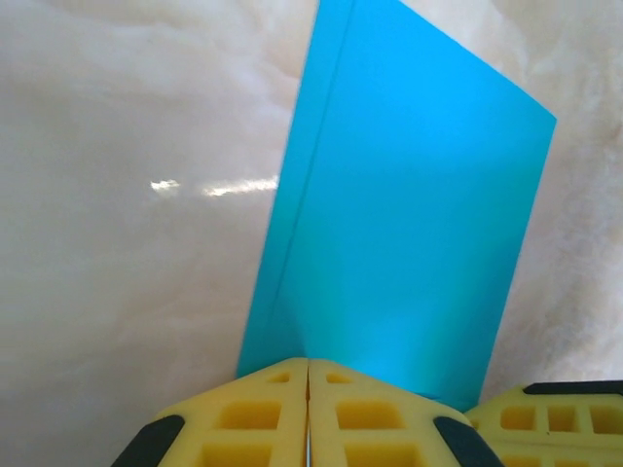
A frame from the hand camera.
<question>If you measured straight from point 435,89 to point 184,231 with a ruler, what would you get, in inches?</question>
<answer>I get 3.0 inches.</answer>
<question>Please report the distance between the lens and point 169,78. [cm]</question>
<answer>It's 6.8 centimeters away.</answer>
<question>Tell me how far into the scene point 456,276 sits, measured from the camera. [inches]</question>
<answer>It's 4.7 inches away.</answer>
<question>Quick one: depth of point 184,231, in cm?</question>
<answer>Depth: 7.4 centimeters.</answer>
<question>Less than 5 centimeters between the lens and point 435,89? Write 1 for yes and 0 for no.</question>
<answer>0</answer>
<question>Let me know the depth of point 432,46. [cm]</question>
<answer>It's roughly 9.9 centimeters from the lens.</answer>
